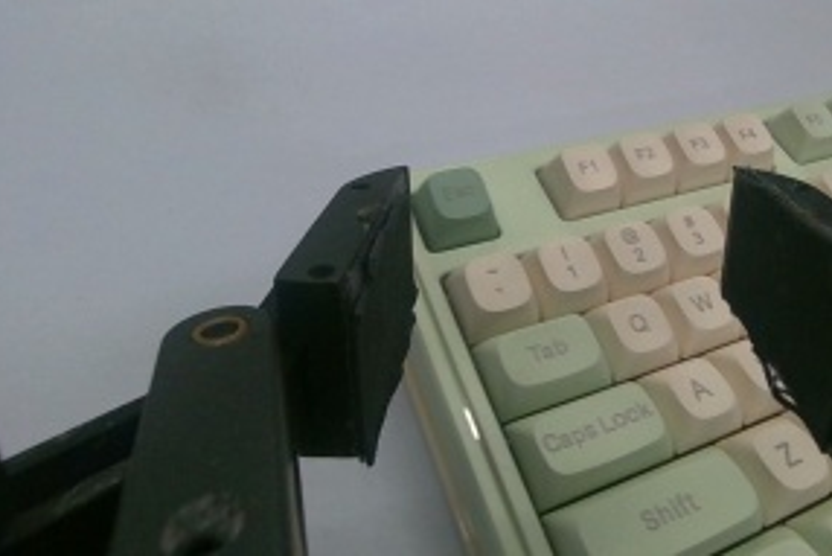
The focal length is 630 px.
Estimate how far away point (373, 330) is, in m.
0.075
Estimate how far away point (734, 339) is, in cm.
15.2
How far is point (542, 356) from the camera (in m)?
0.135
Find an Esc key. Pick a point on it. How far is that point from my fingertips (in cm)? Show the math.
Where the fingertips would meet: pixel (562, 218), depth ≈ 11.2 cm
Esc key: pixel (455, 208), depth ≈ 15.5 cm
Ahead = object depth - fingertip depth = 15.5 - 11.2 = 4.3 cm
Right of the fingertips ≈ -2.2 cm
Down from the fingertips ≈ -0.2 cm
Total distance = √(ahead² + right² + down²) = √(4.3² + (-2.2)² + (-0.2)²) = 4.8 cm
